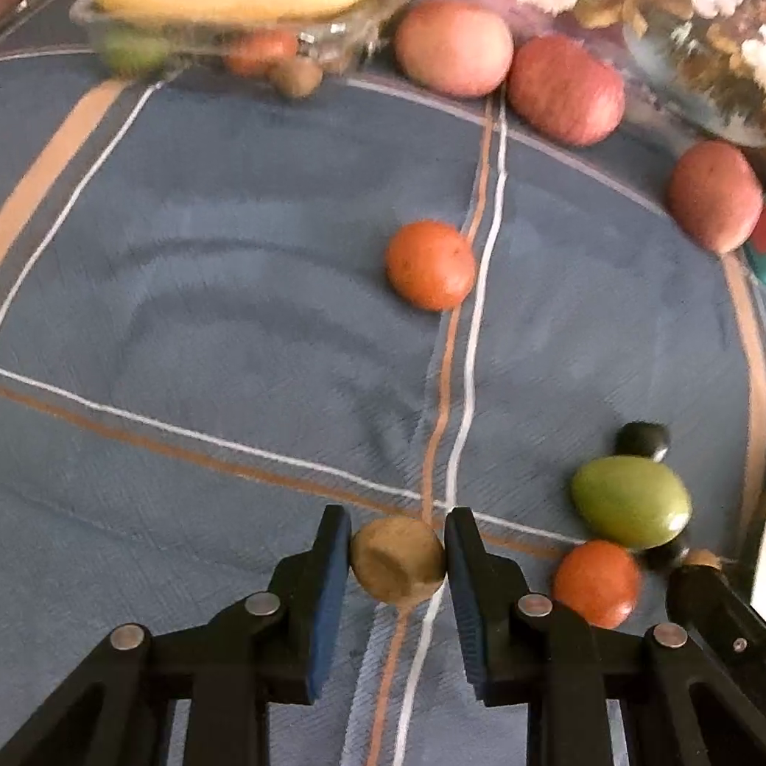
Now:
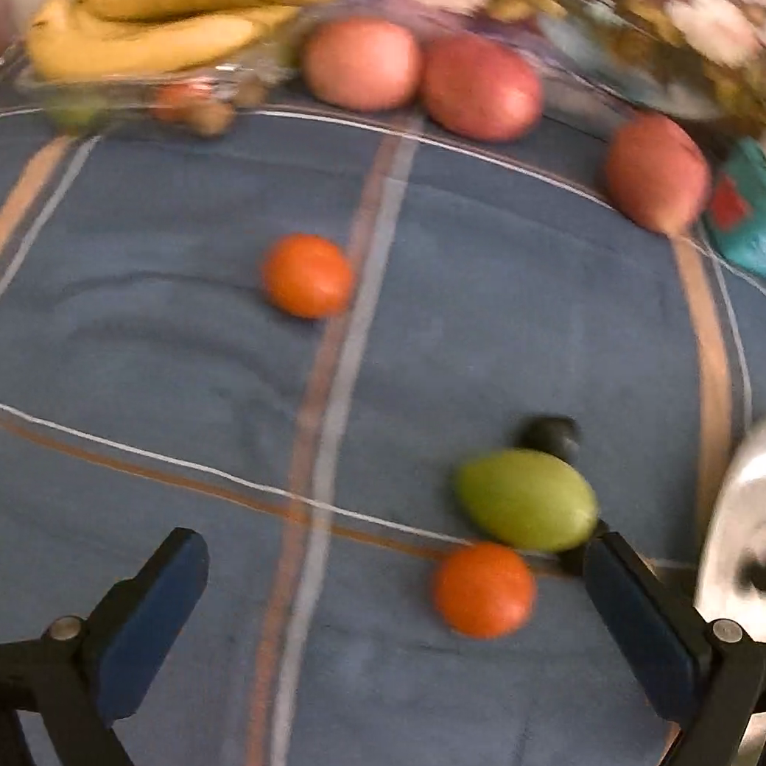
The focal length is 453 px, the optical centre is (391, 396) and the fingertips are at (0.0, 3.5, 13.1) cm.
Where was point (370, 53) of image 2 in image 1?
[474, 39]
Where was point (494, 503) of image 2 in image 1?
[607, 505]
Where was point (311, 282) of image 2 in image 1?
[444, 273]
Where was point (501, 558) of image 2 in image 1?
[613, 556]
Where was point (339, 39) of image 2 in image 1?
[440, 19]
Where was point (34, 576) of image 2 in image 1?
[100, 593]
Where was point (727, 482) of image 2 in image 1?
out of view
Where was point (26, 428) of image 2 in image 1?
[85, 415]
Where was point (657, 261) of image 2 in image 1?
[714, 280]
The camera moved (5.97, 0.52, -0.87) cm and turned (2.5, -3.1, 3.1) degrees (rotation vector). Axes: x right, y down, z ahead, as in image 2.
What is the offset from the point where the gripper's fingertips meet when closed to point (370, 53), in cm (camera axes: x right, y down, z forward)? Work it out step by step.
Match in image 1: (474, 39)
Lens distortion: too large to triangulate
Depth ≈ 21.5 cm
Right of the camera ≈ -1.3 cm
Down from the camera ≈ -20.7 cm
From the fingertips = (right, down, depth) − fingertips = (-1.3, -20.7, 21.5) − (0.0, 3.5, 13.1) = (-1.3, -24.2, 8.4) cm
Is that point where the fingertips would close? no
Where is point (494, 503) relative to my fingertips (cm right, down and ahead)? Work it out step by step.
Match in image 1: (607, 505)
Lens distortion: too large to triangulate
Depth ≈ 16.0 cm
Right of the camera ≈ 3.8 cm
Down from the camera ≈ 3.9 cm
From the fingertips = (right, down, depth) − fingertips = (3.8, 3.9, 16.0) − (0.0, 3.5, 13.1) = (3.8, 0.4, 2.9) cm
Is that point where the fingertips would close? no
